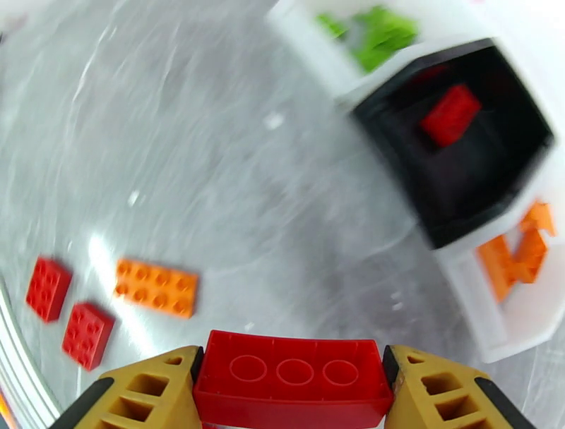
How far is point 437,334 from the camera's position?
0.216m

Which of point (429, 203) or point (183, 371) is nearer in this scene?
point (183, 371)

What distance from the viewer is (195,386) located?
0.230ft

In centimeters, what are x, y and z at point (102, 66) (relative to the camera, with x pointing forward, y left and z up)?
(22.3, 19.1, 15.2)

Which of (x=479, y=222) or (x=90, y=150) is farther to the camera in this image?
(x=90, y=150)

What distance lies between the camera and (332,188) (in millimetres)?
226

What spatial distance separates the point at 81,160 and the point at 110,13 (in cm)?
20.2

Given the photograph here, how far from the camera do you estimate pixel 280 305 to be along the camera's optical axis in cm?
20.7

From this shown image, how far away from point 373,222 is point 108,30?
0.346 m

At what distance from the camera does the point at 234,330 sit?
20.0cm

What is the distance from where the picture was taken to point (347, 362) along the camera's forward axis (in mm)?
88

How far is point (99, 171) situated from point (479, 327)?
33.8 cm

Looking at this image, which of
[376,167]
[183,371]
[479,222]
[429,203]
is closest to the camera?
[183,371]

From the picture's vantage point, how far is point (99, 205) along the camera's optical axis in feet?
0.663

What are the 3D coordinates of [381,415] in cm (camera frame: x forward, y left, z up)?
(7.3, -2.8, -6.3)

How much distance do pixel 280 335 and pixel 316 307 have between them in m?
0.033

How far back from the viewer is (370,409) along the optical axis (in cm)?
7.2
